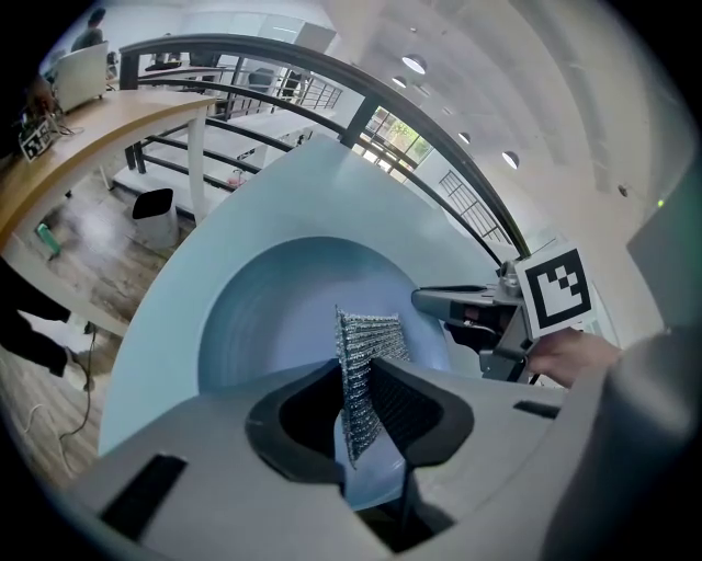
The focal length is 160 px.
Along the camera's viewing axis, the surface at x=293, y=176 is 25.9 centimeters out.
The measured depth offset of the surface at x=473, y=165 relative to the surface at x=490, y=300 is 43.0 centimeters.
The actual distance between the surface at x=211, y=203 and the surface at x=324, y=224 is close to 110.3 centimeters.
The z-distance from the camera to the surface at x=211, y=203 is 80.6 centimeters.
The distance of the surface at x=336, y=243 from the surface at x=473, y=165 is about 82.1 centimeters.
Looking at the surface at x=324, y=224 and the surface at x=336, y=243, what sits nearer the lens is the surface at x=336, y=243.
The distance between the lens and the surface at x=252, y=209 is 18.4 centimeters.
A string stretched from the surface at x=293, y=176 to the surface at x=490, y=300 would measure 33.8 centimeters.
